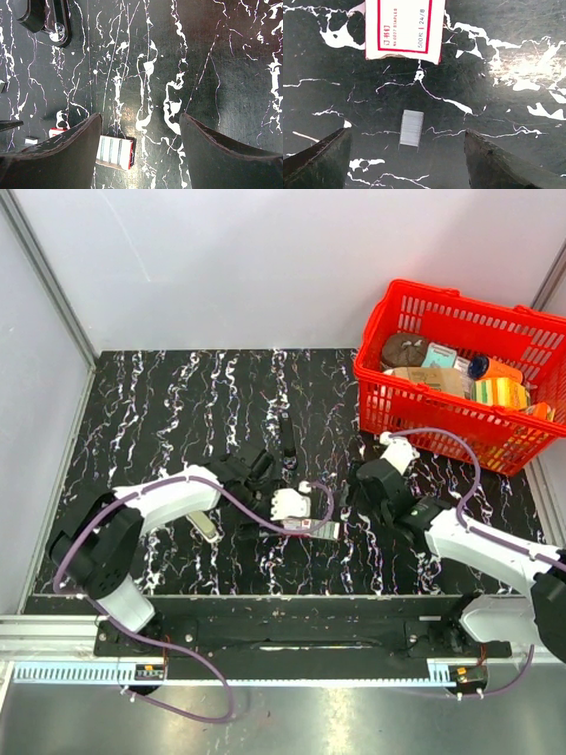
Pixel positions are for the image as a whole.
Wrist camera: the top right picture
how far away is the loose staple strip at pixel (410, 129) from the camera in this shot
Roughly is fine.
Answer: 17 cm
